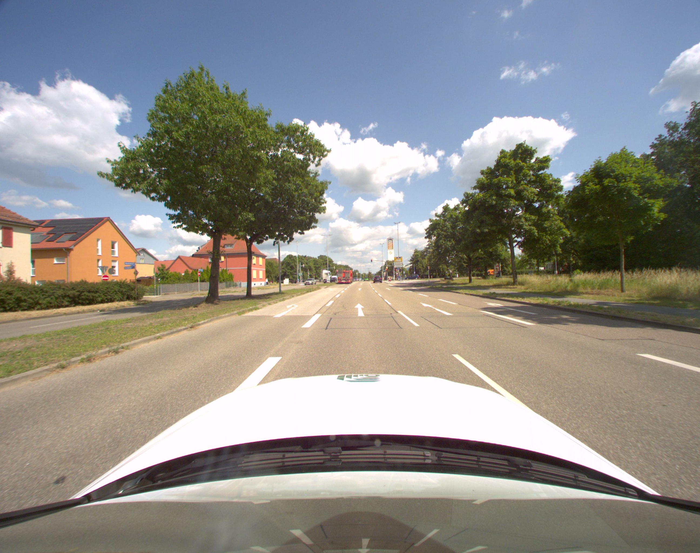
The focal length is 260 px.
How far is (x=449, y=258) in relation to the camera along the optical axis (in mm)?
44343

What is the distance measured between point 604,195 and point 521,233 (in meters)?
10.7

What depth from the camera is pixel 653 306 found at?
10576 mm

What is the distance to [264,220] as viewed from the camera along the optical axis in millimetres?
17239

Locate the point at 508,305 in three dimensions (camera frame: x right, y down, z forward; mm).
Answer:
(7811, 1546, 13281)

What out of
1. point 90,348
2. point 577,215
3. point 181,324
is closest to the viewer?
point 90,348

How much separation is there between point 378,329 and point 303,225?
1687 centimetres

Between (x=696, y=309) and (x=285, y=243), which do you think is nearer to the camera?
(x=696, y=309)

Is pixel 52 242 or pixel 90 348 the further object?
pixel 52 242

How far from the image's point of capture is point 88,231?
3567 cm

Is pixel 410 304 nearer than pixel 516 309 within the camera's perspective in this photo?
No

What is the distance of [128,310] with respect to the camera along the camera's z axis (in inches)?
650

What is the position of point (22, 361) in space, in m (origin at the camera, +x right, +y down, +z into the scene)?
(-5.68, 1.46, 4.47)

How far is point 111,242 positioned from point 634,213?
56.7m

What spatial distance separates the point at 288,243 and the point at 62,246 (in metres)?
33.2

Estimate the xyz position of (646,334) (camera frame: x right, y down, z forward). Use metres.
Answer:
(7.48, 1.50, 6.71)

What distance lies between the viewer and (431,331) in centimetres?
730

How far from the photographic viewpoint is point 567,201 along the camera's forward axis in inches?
620

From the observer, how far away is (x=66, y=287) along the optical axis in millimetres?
16747

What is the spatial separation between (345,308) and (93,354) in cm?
923

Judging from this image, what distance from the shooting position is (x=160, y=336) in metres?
6.74

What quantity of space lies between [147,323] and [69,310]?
13212 millimetres

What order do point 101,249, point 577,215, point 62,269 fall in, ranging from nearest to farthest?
point 577,215
point 62,269
point 101,249
